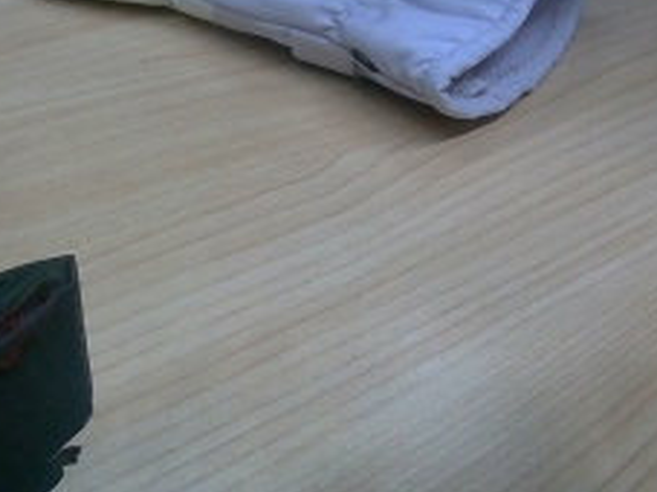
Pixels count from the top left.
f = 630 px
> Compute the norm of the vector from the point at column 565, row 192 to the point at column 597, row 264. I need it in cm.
3.0 cm
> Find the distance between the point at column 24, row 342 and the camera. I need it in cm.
Close to 7.1 cm.
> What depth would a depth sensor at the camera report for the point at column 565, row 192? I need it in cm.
I'd estimate 18.7 cm.
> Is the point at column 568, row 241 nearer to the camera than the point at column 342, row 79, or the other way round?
Should be the point at column 568, row 241.
